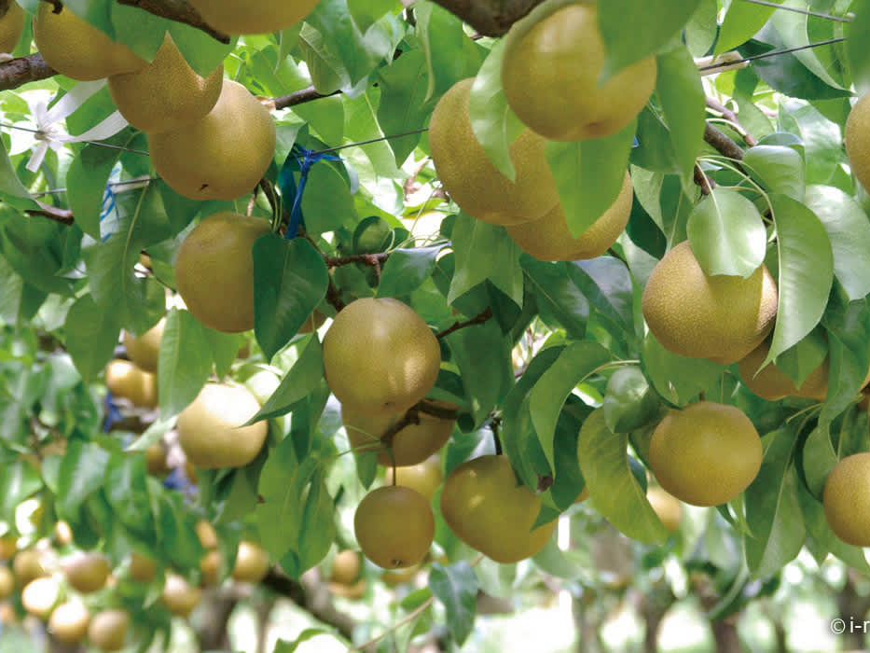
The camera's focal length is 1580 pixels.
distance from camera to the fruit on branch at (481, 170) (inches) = 39
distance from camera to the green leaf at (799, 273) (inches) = 42
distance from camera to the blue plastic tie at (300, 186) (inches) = 51
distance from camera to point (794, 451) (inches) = 54
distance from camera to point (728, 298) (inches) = 42
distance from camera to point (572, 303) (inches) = 50
